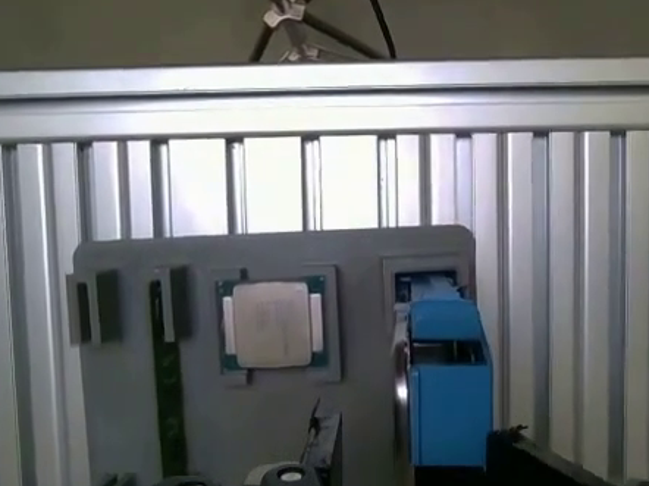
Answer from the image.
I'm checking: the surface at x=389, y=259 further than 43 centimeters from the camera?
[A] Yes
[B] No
[B]
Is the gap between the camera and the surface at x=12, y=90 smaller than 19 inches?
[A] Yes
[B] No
[A]
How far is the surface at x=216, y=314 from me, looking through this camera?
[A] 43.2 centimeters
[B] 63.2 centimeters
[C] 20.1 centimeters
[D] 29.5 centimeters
[D]
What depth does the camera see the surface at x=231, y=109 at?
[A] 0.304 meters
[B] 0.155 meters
[A]
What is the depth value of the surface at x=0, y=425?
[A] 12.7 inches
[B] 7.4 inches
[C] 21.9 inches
[A]
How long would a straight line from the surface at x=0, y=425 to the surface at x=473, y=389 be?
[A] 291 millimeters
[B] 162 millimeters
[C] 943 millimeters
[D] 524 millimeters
[A]
